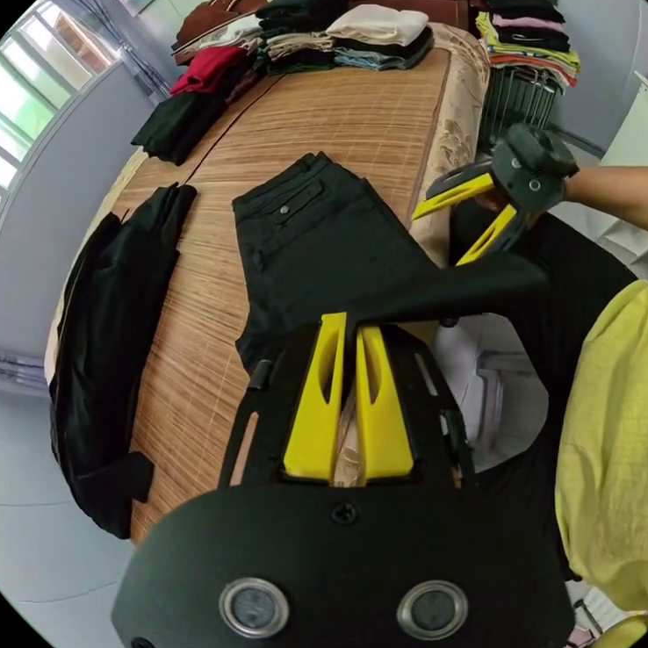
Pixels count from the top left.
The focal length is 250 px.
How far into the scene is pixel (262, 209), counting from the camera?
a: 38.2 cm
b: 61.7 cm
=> b
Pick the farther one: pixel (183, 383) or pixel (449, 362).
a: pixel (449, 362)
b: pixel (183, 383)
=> a
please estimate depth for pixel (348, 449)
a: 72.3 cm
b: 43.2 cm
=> b
